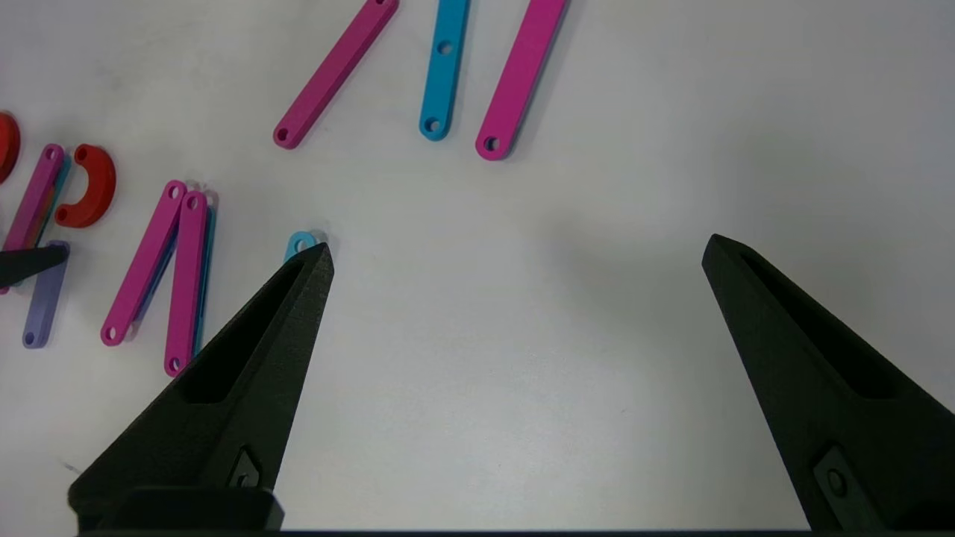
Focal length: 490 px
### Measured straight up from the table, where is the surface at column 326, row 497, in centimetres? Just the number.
0.0

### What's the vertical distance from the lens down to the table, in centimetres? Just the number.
27.3

